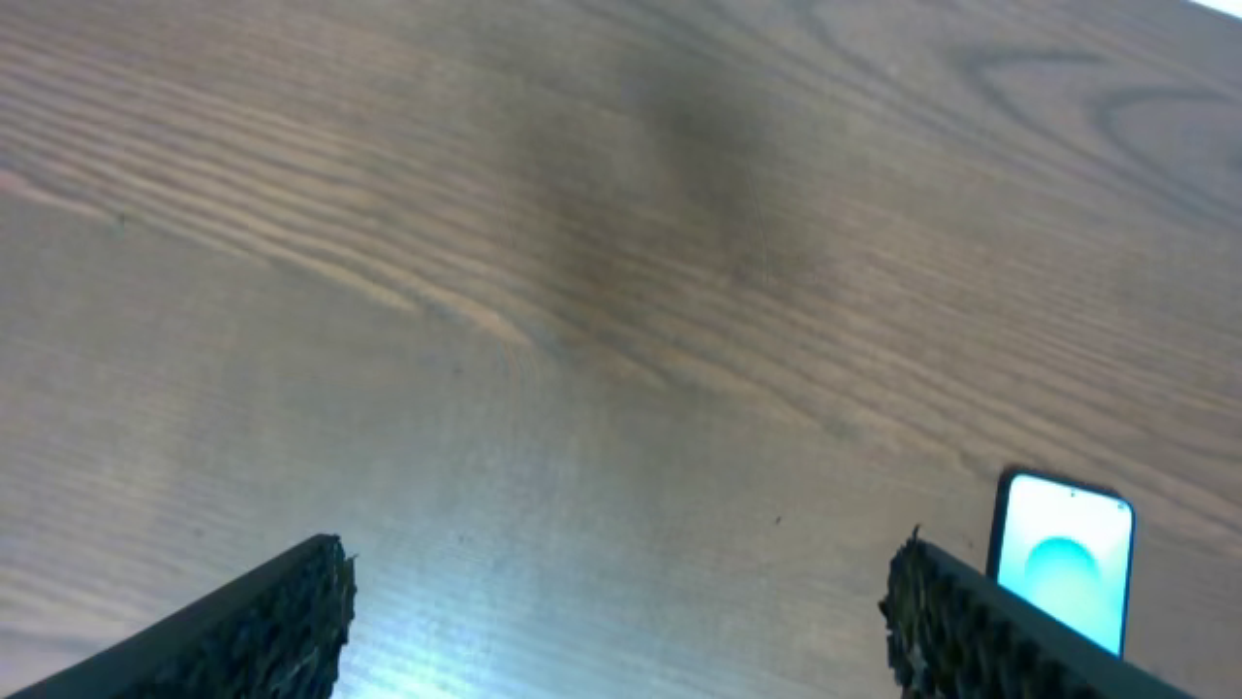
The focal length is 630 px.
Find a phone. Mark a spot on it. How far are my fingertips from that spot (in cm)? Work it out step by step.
Where the fingertips would meet: pixel (618, 573), depth: about 9.5 cm
Phone: pixel (1062, 521), depth: about 33.8 cm
Forward = object depth - fingertip depth = 33.8 - 9.5 = 24.3 cm
Right of the fingertips: about 23.8 cm
Down from the fingertips: about 5.9 cm
Total distance = sqrt(forward^2 + right^2 + down^2) = sqrt(24.3^2 + 23.8^2 + 5.9^2) = 34.5 cm
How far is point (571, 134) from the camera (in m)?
0.355
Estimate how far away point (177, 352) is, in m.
0.310
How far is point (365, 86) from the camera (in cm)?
34.6
